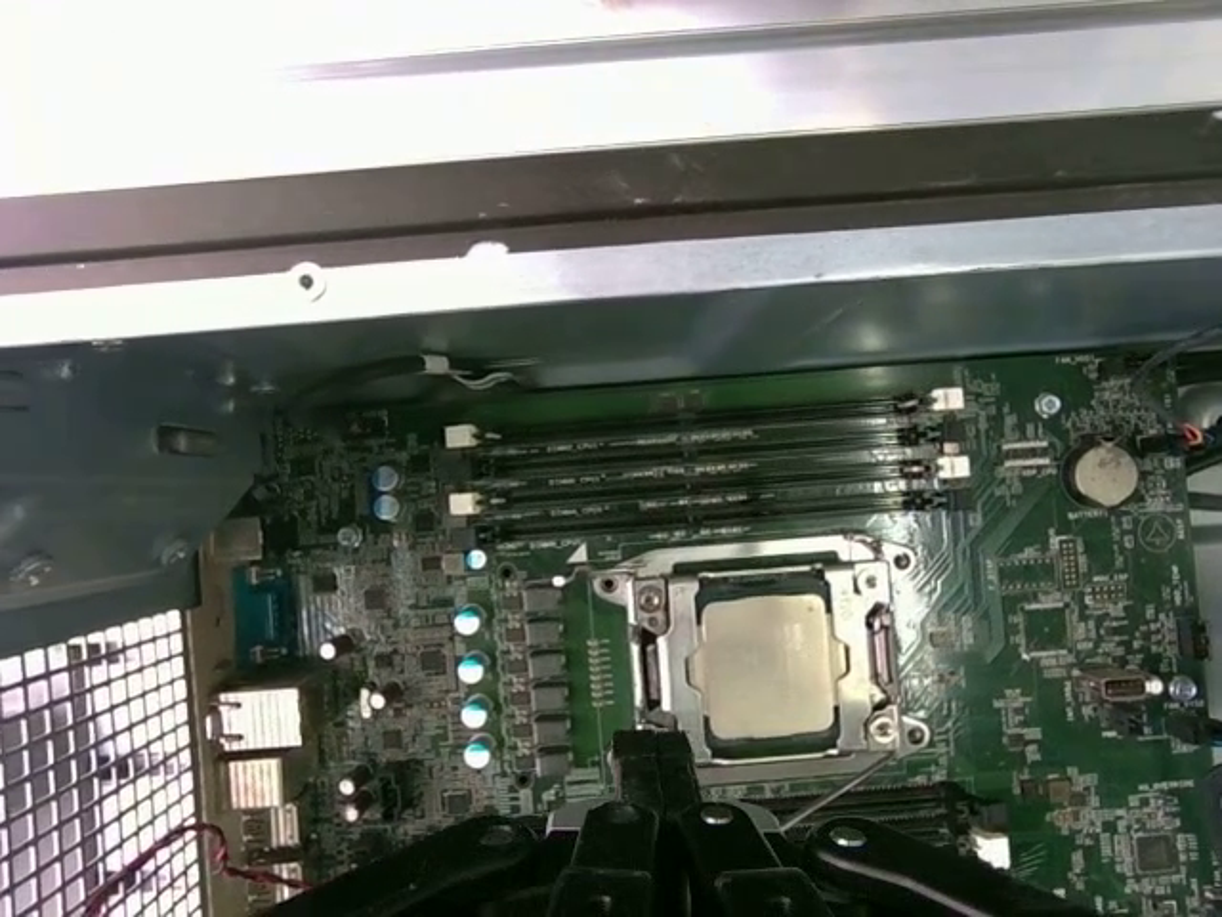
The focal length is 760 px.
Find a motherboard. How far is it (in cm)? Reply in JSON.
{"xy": [923, 564], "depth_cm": 24.3}
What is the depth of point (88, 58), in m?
0.268
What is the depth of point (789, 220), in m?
0.095
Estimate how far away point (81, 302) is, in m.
0.095
